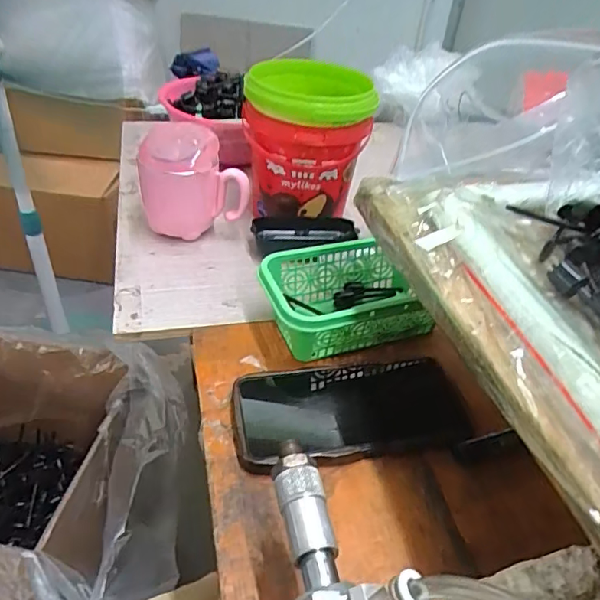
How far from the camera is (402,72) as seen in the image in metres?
0.884

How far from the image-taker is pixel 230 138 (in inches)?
24.67

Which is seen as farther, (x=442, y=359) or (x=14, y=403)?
(x=14, y=403)

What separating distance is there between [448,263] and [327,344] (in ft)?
0.468

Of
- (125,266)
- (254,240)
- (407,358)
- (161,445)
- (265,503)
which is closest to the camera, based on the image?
(265,503)

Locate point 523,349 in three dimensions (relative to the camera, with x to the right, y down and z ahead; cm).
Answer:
(10.1, 2.2, 23.2)

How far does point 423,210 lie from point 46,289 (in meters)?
1.121

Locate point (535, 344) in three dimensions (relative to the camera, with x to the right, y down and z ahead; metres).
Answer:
(0.106, 0.020, 0.231)

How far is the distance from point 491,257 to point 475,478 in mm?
153

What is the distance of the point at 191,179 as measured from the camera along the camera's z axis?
0.492m

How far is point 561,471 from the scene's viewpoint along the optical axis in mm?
195

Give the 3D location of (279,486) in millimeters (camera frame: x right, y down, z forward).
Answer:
(-10, 92, 252)

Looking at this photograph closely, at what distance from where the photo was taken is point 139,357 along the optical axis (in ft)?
2.387

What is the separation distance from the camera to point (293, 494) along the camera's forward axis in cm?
24.6

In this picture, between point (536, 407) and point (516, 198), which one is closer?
point (536, 407)

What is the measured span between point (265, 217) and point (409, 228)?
254 mm

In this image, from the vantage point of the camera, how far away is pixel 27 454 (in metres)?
0.874

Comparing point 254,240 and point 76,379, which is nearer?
point 254,240

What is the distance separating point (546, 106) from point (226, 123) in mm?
362

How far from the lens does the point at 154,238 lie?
53.9cm

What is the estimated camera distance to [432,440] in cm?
36.0

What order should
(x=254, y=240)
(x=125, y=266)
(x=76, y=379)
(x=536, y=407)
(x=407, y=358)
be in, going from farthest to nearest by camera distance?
(x=76, y=379) > (x=254, y=240) > (x=125, y=266) > (x=407, y=358) > (x=536, y=407)

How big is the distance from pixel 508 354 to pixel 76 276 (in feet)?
5.273
